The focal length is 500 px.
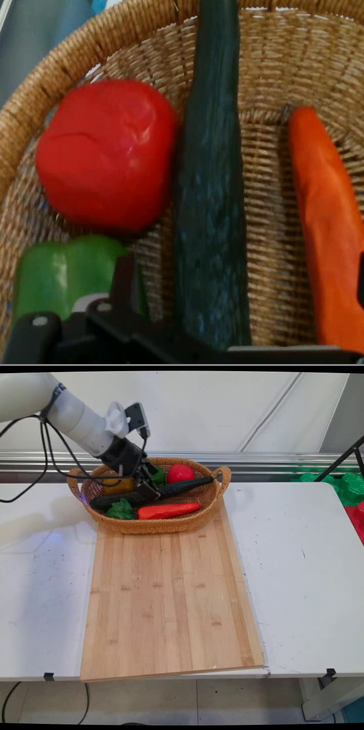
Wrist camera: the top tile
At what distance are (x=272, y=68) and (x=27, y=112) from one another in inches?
5.46

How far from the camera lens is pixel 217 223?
222 mm

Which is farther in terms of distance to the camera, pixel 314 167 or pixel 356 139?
pixel 356 139

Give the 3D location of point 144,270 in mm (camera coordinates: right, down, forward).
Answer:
(-20, 49, 273)

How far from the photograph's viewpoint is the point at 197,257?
0.222m

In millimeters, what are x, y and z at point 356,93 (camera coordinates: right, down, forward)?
(94, -48, 278)

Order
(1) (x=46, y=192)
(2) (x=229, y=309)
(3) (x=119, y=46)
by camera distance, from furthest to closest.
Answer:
(3) (x=119, y=46) → (1) (x=46, y=192) → (2) (x=229, y=309)

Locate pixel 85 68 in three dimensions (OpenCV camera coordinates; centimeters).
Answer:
(-5.1, -6.0, 25.9)

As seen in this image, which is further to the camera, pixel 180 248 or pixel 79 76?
pixel 79 76

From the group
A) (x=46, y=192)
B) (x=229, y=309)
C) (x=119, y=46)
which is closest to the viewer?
(x=229, y=309)

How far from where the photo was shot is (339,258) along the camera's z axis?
235mm

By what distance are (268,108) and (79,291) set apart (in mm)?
154

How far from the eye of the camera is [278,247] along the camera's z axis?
0.878ft

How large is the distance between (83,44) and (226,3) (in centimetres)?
7.4

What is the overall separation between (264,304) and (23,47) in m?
0.474

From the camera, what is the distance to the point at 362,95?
0.276 m

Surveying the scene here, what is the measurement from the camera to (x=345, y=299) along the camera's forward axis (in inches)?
8.92

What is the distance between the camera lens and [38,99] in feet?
0.818

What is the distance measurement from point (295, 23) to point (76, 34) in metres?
0.114

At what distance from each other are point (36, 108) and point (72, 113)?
0.080ft

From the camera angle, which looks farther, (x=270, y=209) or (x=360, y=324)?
(x=270, y=209)

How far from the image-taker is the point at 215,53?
0.238 meters

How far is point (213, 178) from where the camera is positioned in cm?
22.5
